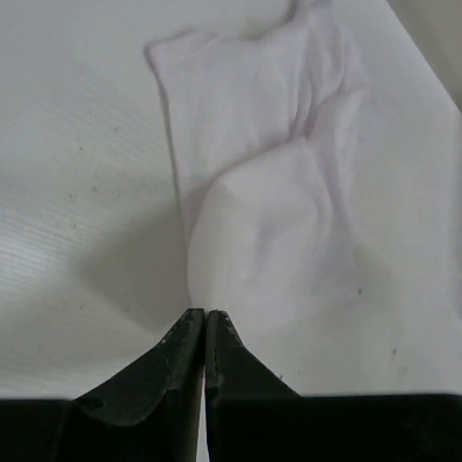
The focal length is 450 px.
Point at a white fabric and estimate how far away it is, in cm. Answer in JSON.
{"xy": [265, 109], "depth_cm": 37.6}
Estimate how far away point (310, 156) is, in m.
0.417
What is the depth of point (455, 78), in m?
0.690
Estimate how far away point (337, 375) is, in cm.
42.2
